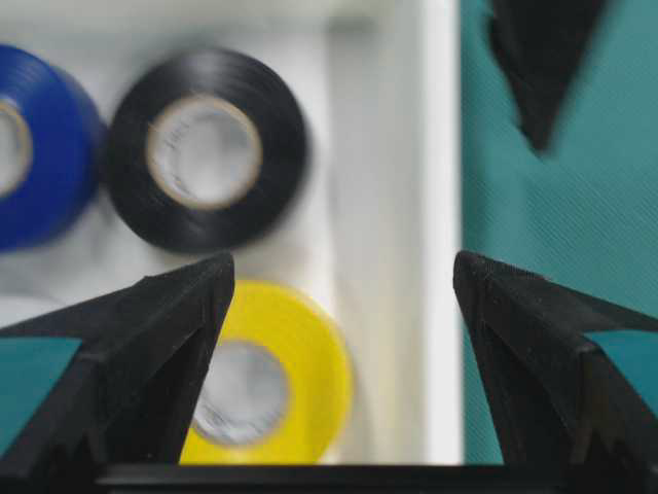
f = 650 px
the black roll at (206, 149)-the surface at (100, 436) closer to camera = the surface at (100, 436)
depth of the surface at (582, 385) = 9.7 centimetres
farther object (the surface at (56, 233) | the surface at (64, 414)) = the surface at (56, 233)
the yellow roll at (271, 376) camera distance = 22.9 centimetres
est. distance the surface at (582, 385) to the yellow roll at (271, 376) = 14.6 centimetres
the surface at (411, 240) distance from lens = 20.3 centimetres
camera range to the surface at (286, 77) = 22.9 centimetres
the surface at (235, 376) range from camera = 23.2 centimetres
